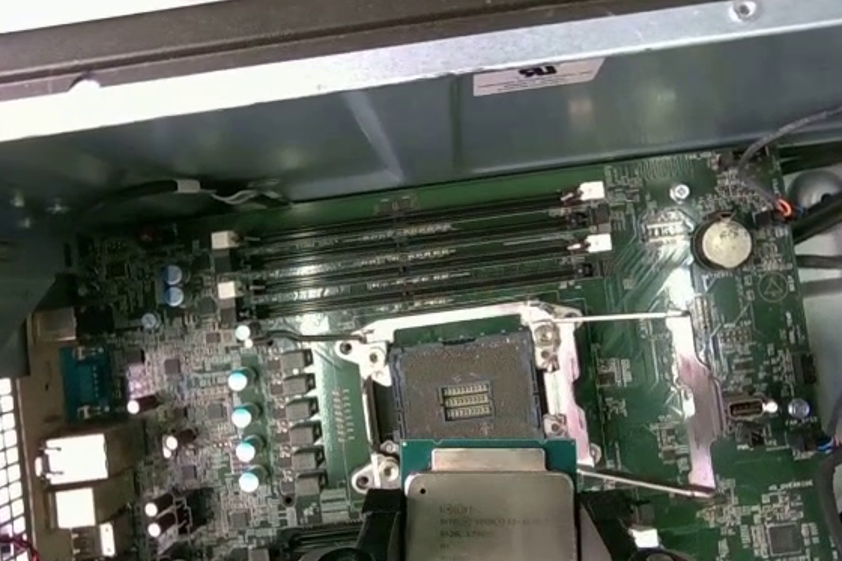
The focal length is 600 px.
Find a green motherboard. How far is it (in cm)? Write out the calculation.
Position in the image: (244, 313)
Edges: (146, 428), (811, 359)
Span in the image = √((811 − 146)² + (428 − 359)²) = 669 px
Actual span ≈ 27.7 cm
Distance from the camera = focal length × actual span ÷ span in the image = 600 × 27.7 ÷ 669 = 24.8 cm
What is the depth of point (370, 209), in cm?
25.1
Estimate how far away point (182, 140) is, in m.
0.162
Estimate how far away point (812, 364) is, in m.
0.238
